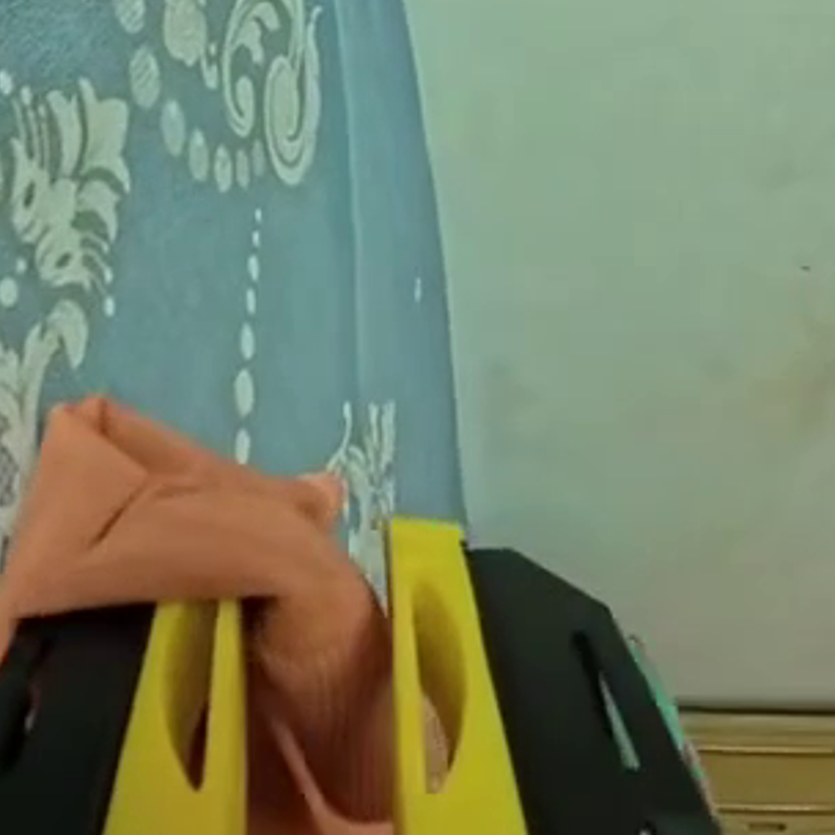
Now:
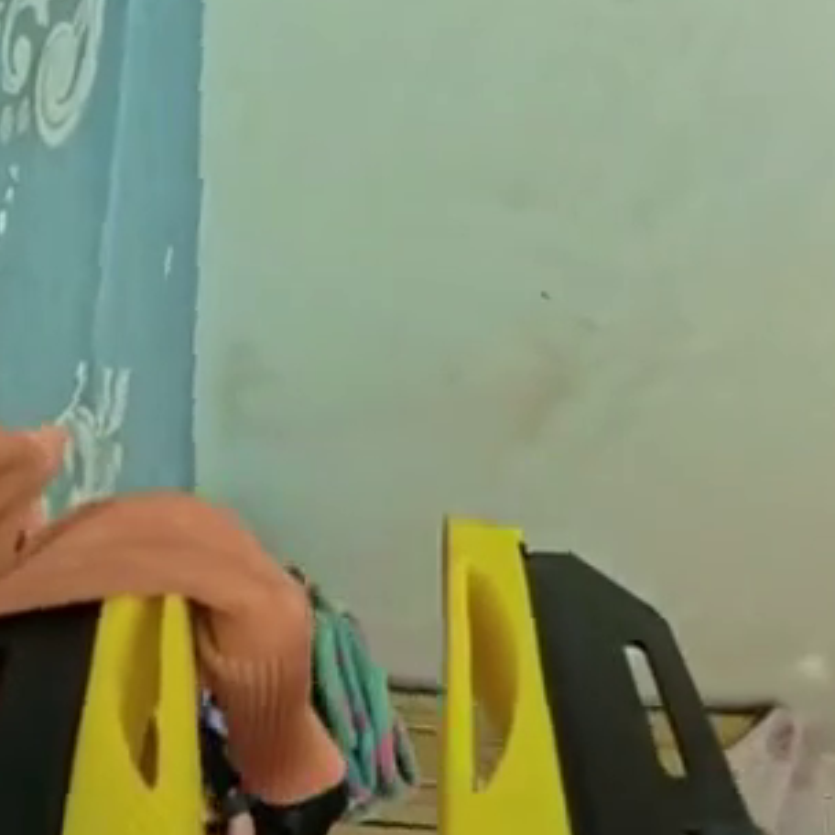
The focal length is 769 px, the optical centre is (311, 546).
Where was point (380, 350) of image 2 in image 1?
[643, 352]
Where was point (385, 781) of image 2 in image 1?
hidden
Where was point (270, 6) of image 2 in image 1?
[474, 14]
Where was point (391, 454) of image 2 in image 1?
[665, 460]
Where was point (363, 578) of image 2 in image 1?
[649, 594]
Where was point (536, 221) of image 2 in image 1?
[787, 194]
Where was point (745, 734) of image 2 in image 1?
out of view
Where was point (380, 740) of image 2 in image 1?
hidden
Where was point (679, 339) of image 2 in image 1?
out of view
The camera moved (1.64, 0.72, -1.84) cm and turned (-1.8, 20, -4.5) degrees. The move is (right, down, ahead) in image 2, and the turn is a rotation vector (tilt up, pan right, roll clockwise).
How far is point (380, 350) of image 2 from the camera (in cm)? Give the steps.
In image 1: (643, 352)
Lens distortion: too large to triangulate
Estimated depth ≈ 112.1 cm
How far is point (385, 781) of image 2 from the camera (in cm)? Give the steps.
In image 1: hidden, so can't triangulate
Estimated depth ≈ 122.8 cm
